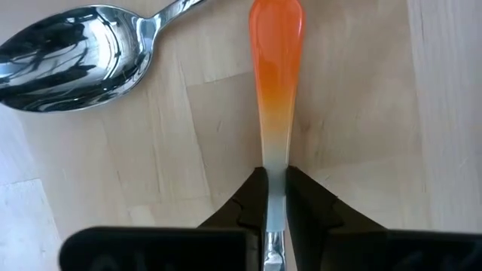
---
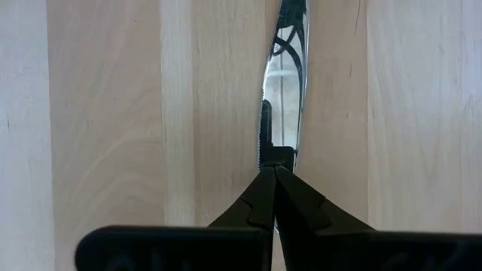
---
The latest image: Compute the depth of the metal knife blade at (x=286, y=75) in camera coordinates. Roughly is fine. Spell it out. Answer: Ten centimetres
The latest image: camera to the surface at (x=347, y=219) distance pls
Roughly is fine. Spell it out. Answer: Six centimetres
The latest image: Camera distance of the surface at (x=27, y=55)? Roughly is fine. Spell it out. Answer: Nine centimetres
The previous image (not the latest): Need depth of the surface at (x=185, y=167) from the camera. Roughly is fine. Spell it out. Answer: Twelve centimetres
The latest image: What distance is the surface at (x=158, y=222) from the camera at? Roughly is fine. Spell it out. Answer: Ten centimetres
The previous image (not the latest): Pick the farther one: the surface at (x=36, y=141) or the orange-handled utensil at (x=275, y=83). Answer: The surface at (x=36, y=141)
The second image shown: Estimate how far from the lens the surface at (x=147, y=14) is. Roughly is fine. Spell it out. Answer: Nine centimetres
